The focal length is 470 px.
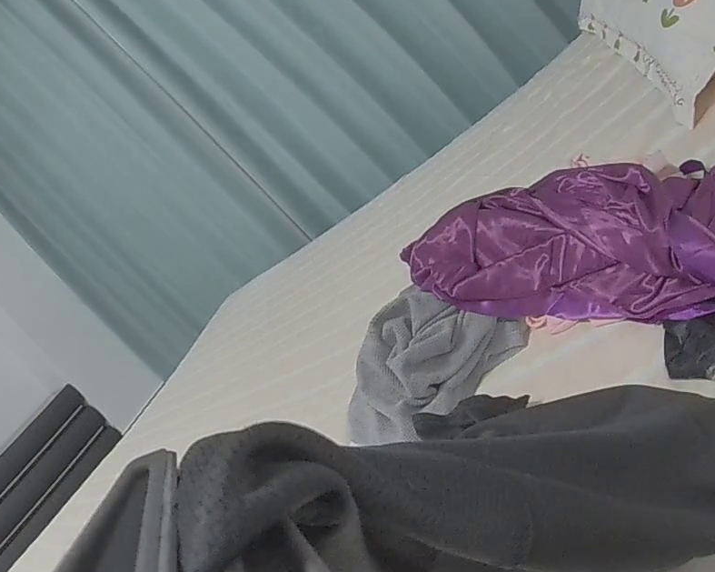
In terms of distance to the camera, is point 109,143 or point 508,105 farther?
point 109,143

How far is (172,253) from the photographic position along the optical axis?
223.1cm

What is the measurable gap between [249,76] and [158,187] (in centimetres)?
73.2

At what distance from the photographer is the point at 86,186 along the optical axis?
6.913 feet

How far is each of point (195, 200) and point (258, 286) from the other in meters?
0.626

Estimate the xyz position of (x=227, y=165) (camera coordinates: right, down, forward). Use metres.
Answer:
(-0.520, -0.494, 1.864)

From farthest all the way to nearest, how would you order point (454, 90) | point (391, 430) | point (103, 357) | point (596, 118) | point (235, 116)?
1. point (103, 357)
2. point (235, 116)
3. point (454, 90)
4. point (596, 118)
5. point (391, 430)

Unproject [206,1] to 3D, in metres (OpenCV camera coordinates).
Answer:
(-0.486, -1.030, 1.460)

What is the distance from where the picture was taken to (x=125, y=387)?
106.90 inches

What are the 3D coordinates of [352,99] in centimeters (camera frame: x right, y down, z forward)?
(0.9, -64.3, 161.6)

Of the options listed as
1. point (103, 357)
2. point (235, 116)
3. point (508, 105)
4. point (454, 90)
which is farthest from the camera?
point (103, 357)

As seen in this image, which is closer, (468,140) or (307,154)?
(468,140)

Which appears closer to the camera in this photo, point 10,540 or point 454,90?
point 454,90

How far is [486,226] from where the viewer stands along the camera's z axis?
0.558m

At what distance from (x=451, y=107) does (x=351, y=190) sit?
1.603 feet

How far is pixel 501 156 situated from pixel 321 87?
2.844ft

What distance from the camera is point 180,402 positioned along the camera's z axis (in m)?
1.209

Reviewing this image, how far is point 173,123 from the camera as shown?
1.794 metres

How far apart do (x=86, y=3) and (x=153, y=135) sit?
66.0 centimetres

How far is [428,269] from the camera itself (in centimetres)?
57.6

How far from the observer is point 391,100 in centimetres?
159.9

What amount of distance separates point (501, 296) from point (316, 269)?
835mm

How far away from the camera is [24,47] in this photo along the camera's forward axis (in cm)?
166.5
